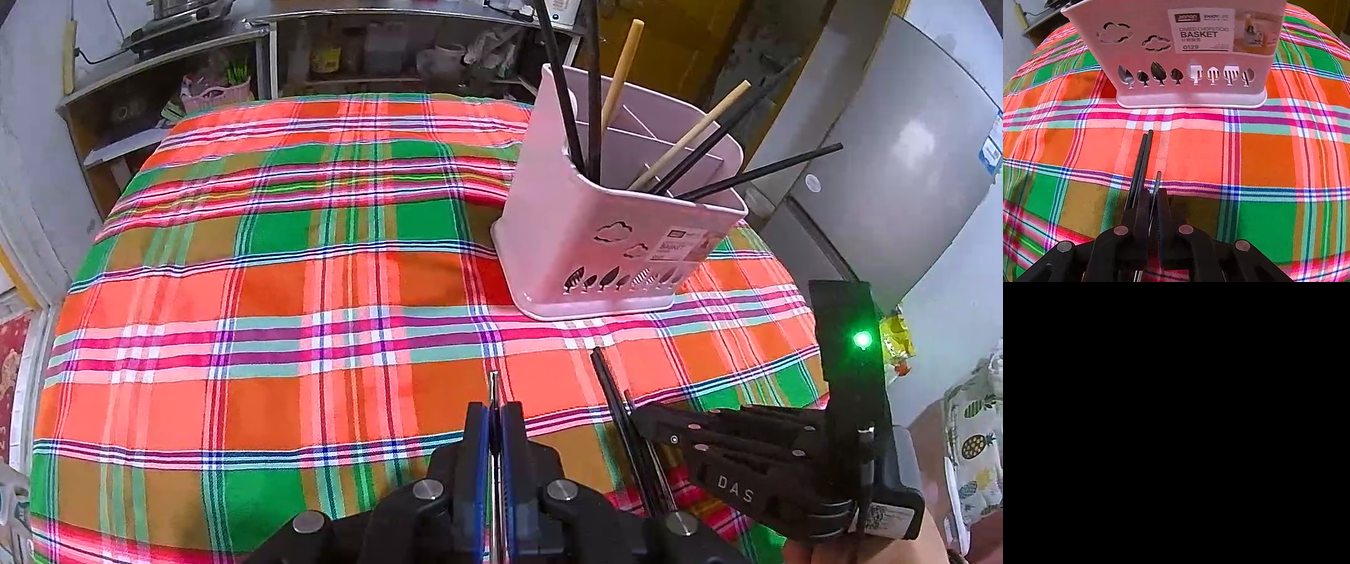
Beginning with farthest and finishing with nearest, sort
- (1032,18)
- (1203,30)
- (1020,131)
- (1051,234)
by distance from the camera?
(1032,18), (1020,131), (1051,234), (1203,30)

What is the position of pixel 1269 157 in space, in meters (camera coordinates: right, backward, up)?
(0.071, -0.124, -0.011)

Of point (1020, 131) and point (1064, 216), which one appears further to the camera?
point (1020, 131)

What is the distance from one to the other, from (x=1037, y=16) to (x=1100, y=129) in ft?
5.22

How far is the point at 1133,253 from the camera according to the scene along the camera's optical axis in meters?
0.06

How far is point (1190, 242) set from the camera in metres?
0.07

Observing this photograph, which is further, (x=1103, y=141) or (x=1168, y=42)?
(x=1103, y=141)

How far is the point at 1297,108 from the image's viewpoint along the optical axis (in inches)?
5.51

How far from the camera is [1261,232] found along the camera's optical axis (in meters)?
0.10

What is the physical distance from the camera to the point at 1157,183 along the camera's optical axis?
127 mm

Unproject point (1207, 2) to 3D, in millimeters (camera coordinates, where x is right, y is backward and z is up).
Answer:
(20, -76, 75)

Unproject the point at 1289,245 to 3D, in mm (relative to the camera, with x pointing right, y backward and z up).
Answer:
(80, -92, -68)

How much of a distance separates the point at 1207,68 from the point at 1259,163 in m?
0.08

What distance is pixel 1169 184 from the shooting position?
0.13 meters

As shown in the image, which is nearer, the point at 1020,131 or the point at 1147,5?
the point at 1147,5

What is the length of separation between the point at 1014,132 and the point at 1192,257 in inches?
10.66

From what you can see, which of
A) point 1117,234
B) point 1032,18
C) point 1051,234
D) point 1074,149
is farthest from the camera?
point 1032,18

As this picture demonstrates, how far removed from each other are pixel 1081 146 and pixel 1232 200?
13.6 centimetres

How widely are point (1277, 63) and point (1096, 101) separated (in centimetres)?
20.5

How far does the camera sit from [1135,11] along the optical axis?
84 mm

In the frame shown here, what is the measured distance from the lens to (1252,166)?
0.12m

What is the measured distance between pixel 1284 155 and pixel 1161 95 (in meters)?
0.11

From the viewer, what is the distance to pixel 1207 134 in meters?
0.14
